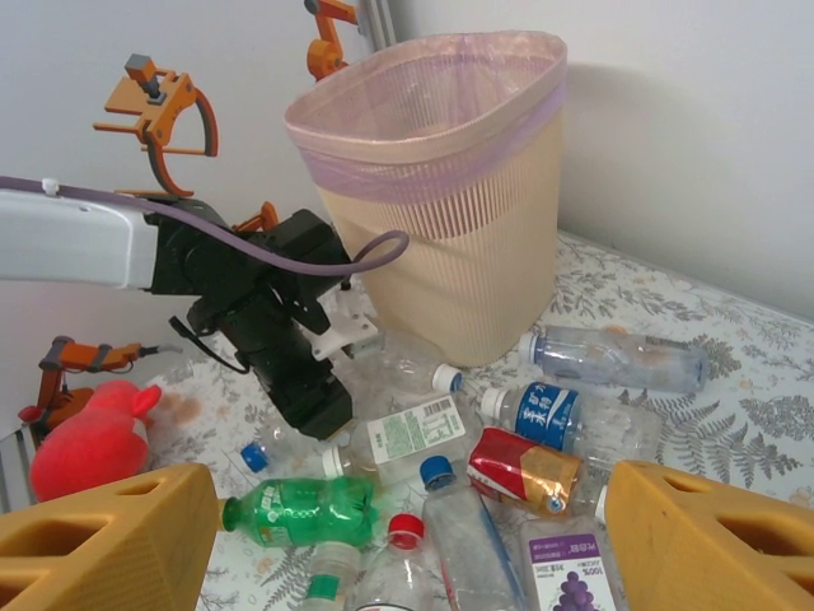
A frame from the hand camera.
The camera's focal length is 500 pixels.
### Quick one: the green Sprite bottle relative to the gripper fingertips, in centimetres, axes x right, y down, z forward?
-11.0, 15.3, 35.5

